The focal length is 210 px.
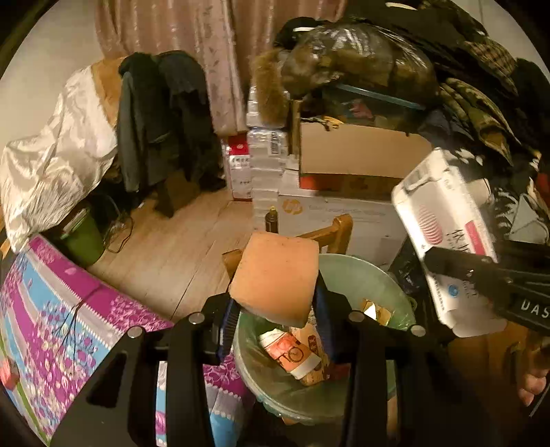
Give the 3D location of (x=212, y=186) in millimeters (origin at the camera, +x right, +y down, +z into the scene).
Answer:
(-469, -296, 1456)

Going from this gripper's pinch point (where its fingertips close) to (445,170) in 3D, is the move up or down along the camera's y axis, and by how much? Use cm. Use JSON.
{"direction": "up", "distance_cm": 7.3}

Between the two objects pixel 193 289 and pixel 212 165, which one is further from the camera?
pixel 212 165

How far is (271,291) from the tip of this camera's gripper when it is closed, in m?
0.038

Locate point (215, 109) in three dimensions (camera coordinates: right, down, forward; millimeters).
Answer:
(-317, -606, 926)

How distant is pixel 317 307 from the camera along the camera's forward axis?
0.092 m

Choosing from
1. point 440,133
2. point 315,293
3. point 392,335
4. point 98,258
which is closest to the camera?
point 392,335

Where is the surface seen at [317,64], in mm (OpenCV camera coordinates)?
(93, -378, 375)

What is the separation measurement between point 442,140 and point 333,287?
502 millimetres

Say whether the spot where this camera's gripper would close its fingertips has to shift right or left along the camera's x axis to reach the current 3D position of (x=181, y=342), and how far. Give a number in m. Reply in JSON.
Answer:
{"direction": "left", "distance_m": 0.034}

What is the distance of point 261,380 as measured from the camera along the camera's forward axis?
0.666 ft

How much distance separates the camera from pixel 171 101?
77.7 centimetres

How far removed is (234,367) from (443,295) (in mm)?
275

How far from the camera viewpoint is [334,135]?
480 mm

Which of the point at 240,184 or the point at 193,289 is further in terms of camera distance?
the point at 240,184

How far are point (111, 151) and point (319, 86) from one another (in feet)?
3.687

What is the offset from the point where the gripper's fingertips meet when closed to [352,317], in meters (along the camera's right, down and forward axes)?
(0.030, 0.001, -0.054)

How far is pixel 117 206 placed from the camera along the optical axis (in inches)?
43.99

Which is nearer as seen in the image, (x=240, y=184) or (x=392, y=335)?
(x=392, y=335)

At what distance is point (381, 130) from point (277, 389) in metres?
0.584

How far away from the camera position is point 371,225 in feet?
2.202

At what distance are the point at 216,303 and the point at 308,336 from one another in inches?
10.26

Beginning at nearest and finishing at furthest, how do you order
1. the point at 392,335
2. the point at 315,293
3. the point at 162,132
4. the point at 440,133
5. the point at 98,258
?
the point at 392,335, the point at 315,293, the point at 440,133, the point at 162,132, the point at 98,258

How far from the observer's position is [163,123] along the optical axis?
0.813 meters

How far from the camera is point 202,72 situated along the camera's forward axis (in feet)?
2.673

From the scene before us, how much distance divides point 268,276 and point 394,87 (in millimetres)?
505

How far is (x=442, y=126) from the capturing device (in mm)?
385
